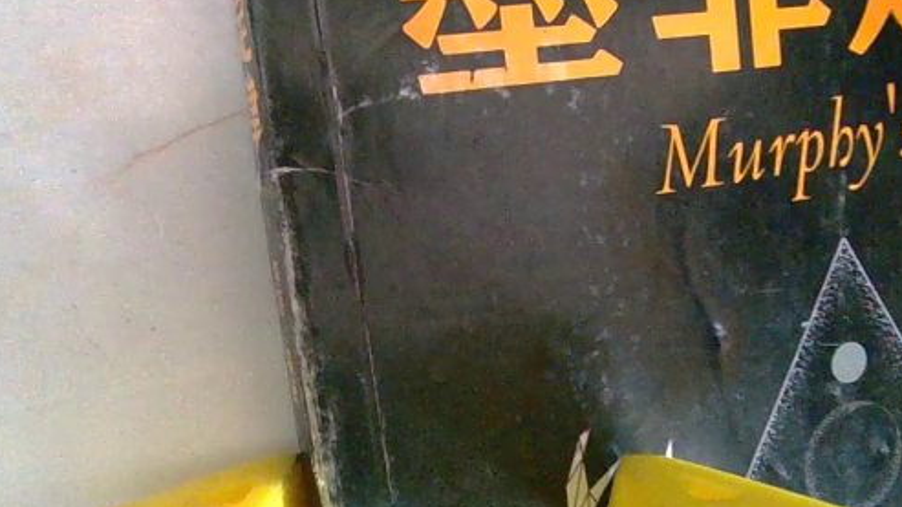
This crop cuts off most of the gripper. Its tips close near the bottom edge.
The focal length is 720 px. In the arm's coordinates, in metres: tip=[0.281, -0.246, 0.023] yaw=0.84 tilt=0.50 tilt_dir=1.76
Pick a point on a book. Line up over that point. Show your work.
Book: at (646, 85)
Spot straight below the gripper: (470, 490)
Error right in the image: about 0.020 m
Error up in the image: about 0.051 m
Image right, in the arm's axes = (cos(yaw), sin(yaw)) = (cos(0.84), sin(0.84)) = (0.667, 0.745)
Image up, in the arm's axes = (-sin(yaw), cos(yaw)) = (-0.745, 0.667)
Move = error right * image right + error up * image up = 0.020 * (0.667, 0.745) + 0.051 * (-0.745, 0.667) = (-0.025, 0.049) m
Goal = tip + move = (0.281, -0.246) + (-0.025, 0.049) = (0.256, -0.197) m
Length of the move = sqrt((-0.025)^2 + 0.049^2) = 0.055 m
Already lined up (within 0.02 m)? 0.055 >= 0.02, so no
